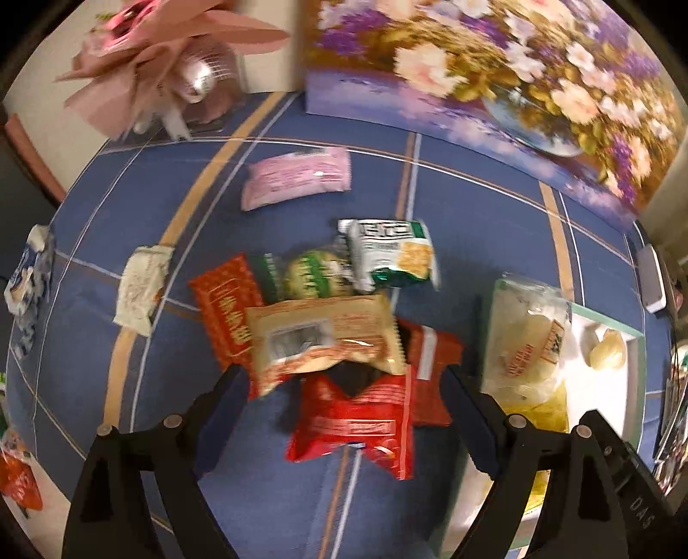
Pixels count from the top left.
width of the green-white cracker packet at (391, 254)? Approximately 6.8 centimetres
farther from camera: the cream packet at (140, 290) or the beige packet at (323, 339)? The cream packet
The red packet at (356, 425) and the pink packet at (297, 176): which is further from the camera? The pink packet
